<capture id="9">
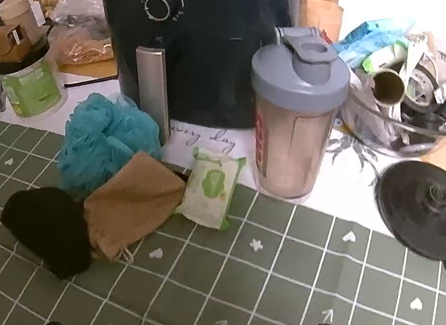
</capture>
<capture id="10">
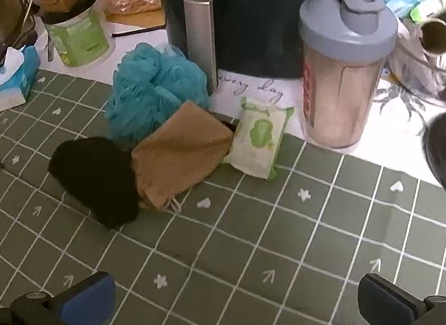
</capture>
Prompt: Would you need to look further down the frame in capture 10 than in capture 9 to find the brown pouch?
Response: no

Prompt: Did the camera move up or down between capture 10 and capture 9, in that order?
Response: up

